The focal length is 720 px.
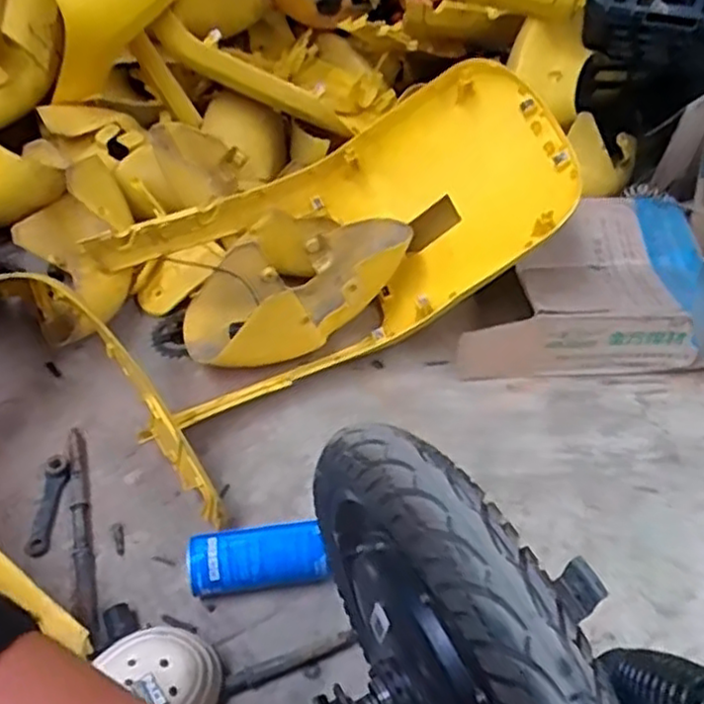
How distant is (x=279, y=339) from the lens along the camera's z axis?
0.938 meters

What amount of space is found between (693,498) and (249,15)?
113.9 cm

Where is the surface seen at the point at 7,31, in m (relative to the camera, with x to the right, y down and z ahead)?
(-0.544, -0.506, 1.129)

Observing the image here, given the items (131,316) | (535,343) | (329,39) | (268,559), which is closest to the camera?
(268,559)

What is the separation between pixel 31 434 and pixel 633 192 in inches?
37.35

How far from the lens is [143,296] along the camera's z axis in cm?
106.0

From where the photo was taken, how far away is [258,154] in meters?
1.185

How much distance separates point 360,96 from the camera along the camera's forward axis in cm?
129.8

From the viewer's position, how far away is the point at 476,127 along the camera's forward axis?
3.359ft

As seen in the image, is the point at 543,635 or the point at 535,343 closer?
the point at 543,635

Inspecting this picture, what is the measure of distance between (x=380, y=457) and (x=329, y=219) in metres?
0.709

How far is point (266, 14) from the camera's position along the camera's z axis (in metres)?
1.417

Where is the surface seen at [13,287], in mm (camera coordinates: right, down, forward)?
(-470, -90, 992)

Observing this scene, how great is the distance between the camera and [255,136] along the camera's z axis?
1178 millimetres

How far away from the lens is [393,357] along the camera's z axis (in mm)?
1028

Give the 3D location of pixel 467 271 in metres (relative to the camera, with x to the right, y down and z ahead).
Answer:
(0.164, -0.115, 1.021)

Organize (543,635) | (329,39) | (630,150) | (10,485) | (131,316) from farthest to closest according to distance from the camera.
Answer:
(329,39) → (630,150) → (131,316) → (10,485) → (543,635)

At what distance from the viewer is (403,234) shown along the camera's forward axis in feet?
3.328

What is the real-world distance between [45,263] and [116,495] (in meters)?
0.399

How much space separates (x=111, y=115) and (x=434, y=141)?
0.556 m

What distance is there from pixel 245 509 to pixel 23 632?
64.7cm

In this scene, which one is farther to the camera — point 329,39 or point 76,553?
point 329,39

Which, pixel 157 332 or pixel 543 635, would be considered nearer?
pixel 543 635
